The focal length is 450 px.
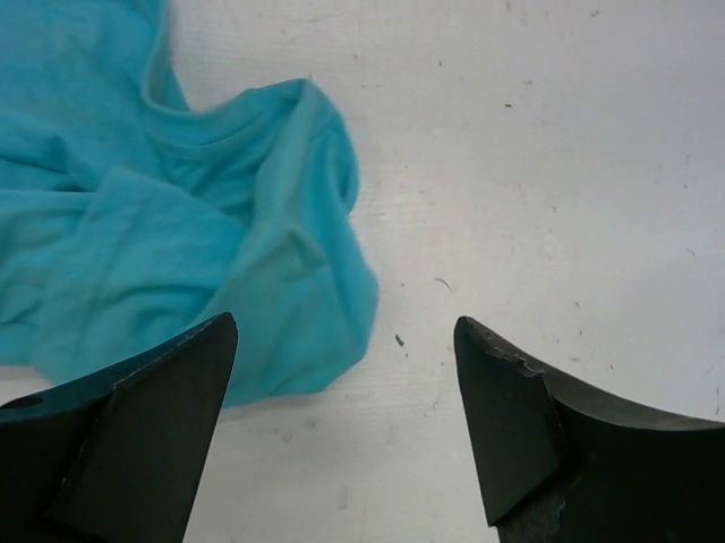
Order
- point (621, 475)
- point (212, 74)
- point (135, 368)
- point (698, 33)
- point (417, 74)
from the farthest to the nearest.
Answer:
point (698, 33) > point (417, 74) > point (212, 74) > point (135, 368) > point (621, 475)

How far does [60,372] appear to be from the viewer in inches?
9.00

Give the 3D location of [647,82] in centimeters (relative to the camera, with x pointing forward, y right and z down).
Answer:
(30.4, 19.7, -13.6)

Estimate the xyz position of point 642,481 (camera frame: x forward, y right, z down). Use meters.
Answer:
(0.056, 0.036, 0.026)

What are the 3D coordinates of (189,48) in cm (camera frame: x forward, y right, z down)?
(24.7, -9.7, -13.0)

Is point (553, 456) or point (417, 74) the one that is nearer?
point (553, 456)

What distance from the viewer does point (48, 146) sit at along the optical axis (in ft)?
0.742

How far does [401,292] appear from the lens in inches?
10.81

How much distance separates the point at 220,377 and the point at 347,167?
162 millimetres

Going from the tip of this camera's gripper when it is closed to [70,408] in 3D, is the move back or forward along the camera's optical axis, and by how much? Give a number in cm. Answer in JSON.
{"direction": "back", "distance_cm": 7.9}

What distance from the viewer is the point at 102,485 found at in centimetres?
7.3

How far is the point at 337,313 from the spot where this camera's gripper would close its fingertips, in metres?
0.100

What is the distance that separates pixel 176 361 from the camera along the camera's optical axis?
103mm

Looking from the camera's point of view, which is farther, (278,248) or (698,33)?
(698,33)

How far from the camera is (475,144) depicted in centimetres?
28.1

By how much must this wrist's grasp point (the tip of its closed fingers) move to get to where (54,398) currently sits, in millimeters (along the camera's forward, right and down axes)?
(-72, -48, 5)

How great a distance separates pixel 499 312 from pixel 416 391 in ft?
0.243

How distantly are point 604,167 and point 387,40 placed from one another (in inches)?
6.59

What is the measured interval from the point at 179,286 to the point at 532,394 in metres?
0.200

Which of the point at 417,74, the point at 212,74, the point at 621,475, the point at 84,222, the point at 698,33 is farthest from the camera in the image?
the point at 698,33

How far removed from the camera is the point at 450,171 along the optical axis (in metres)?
0.278

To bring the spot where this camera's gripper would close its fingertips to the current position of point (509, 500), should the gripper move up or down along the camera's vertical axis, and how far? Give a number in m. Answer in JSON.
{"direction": "down", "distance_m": 0.033}

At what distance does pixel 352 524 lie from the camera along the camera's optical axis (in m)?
0.272

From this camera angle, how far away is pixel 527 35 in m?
0.286

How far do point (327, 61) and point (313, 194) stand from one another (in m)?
0.082

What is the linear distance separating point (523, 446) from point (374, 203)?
198 mm

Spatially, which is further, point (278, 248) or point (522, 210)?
point (522, 210)
